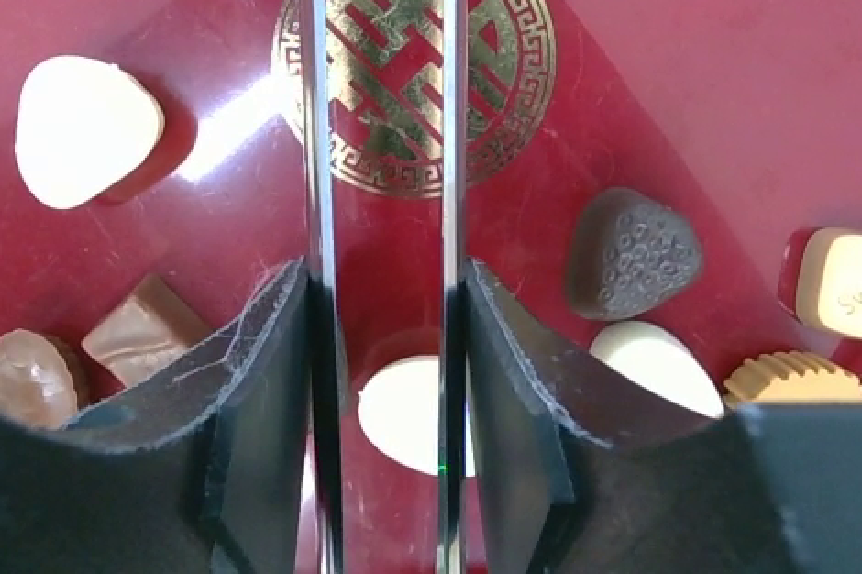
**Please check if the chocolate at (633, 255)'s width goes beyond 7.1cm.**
No.

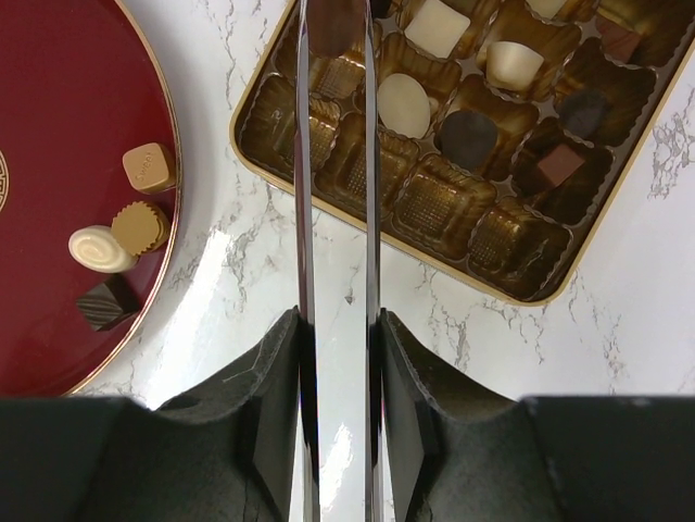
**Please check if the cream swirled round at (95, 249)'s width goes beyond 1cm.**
Yes.

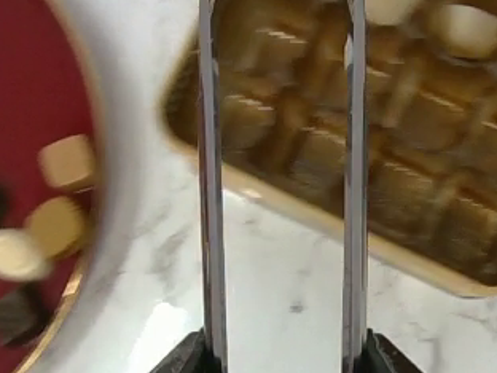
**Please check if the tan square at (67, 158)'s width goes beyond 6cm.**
No.

